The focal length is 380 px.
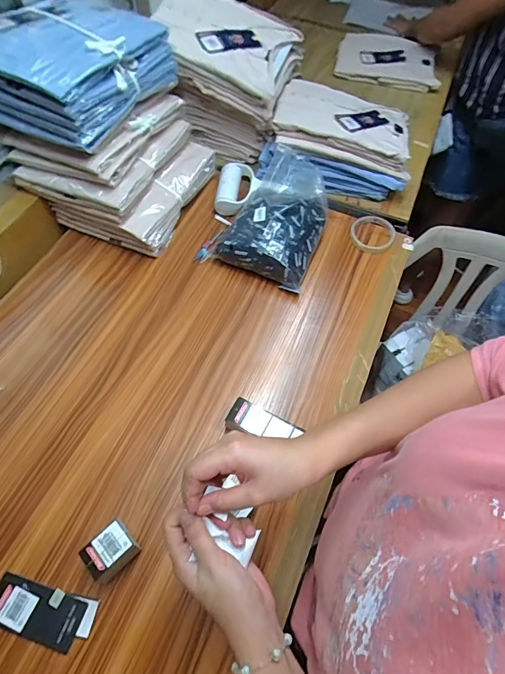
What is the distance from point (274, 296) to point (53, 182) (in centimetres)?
42.1

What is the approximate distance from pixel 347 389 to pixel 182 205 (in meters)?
0.46

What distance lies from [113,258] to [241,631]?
0.62m

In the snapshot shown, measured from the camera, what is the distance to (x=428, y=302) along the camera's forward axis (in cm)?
103.9

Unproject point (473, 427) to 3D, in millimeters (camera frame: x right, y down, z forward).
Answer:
(147, 60, 251)

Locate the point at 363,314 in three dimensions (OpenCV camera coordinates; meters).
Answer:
(0.200, -0.041, 0.684)

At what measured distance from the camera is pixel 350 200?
0.78 m

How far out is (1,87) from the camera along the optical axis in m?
0.54

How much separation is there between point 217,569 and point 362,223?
0.67 m

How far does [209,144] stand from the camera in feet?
2.70

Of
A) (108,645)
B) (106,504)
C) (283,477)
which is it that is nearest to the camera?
(283,477)

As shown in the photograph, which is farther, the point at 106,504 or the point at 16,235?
the point at 16,235

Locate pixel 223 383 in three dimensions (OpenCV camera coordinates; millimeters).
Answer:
(-45, 73, 591)

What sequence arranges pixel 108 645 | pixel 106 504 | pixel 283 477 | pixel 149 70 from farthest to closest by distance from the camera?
1. pixel 149 70
2. pixel 106 504
3. pixel 108 645
4. pixel 283 477

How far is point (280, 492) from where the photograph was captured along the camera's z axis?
0.32 m

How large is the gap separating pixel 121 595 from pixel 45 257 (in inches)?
22.65

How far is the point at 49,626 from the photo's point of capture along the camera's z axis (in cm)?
42.9

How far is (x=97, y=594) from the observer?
0.45 meters

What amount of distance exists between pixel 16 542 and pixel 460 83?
140.8cm

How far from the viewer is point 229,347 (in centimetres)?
61.6

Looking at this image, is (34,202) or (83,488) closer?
(83,488)

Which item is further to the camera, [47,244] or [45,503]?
[47,244]

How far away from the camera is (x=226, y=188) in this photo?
0.75 metres
